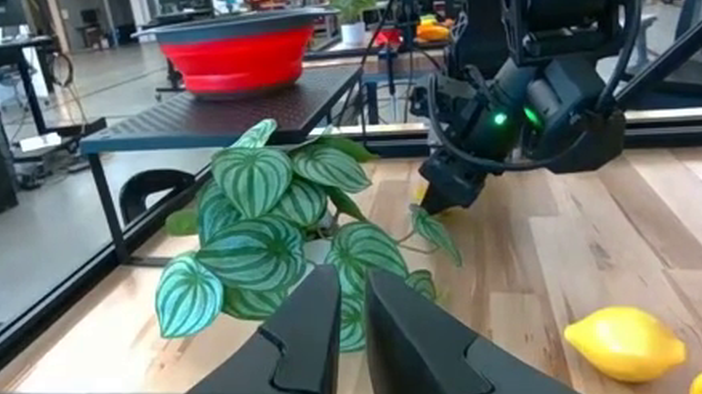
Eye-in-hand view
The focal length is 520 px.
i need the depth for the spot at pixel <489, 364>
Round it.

7 centimeters from the camera.

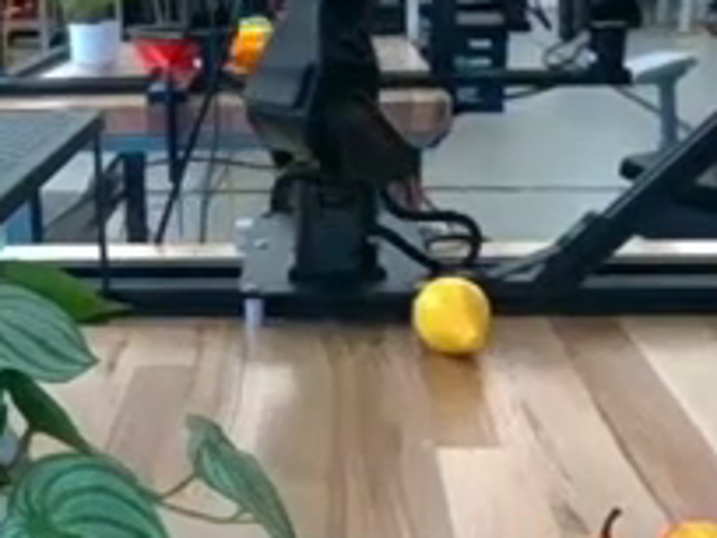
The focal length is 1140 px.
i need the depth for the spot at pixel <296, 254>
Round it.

81 centimeters from the camera.

